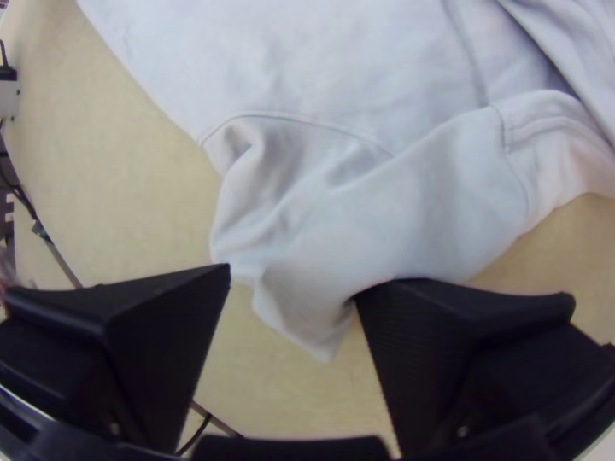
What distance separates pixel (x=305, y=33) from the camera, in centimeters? 12.7 cm
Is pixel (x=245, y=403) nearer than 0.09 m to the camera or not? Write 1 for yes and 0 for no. 0
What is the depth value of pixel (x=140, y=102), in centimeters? 16.2 cm
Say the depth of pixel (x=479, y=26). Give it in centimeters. 10.4 cm
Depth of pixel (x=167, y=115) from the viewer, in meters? 0.159 m
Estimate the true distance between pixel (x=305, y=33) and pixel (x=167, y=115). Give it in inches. 3.9 in
